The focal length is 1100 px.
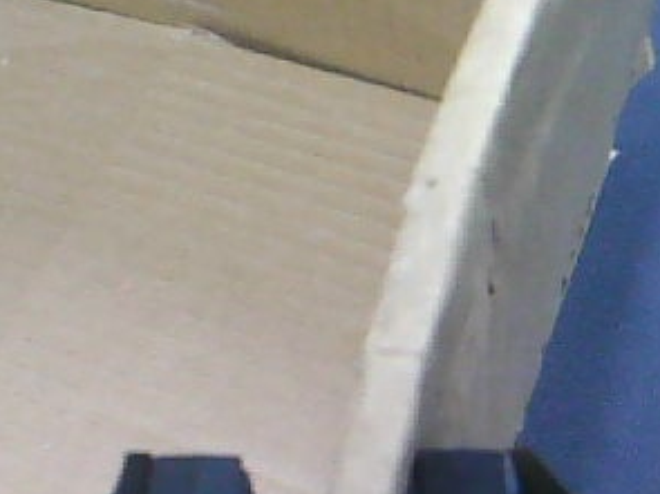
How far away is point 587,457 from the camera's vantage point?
1.328 feet

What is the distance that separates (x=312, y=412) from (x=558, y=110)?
0.551 ft

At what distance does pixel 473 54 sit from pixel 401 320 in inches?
1.05

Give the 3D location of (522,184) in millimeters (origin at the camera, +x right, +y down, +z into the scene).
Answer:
(22, -7, 127)

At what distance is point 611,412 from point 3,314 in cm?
22.7

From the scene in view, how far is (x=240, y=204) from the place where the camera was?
12.71 inches

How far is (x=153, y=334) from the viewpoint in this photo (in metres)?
0.306

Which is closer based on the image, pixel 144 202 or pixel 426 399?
pixel 426 399

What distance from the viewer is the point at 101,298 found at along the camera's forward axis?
314 millimetres

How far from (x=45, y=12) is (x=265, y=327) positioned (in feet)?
0.477

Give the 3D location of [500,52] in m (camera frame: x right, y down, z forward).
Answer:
(0.016, -0.018, 0.103)

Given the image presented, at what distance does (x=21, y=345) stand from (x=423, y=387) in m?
0.233

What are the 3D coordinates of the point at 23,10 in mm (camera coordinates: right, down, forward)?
(-104, -81, 374)

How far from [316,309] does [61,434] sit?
0.076 meters

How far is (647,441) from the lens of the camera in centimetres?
42.1

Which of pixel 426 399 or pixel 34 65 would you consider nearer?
pixel 426 399

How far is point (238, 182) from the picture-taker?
0.327 meters

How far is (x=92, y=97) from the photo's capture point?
0.351 metres

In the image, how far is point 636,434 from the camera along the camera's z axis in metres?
0.421

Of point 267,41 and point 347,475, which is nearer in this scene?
point 347,475

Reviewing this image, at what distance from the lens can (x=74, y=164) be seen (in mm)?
339
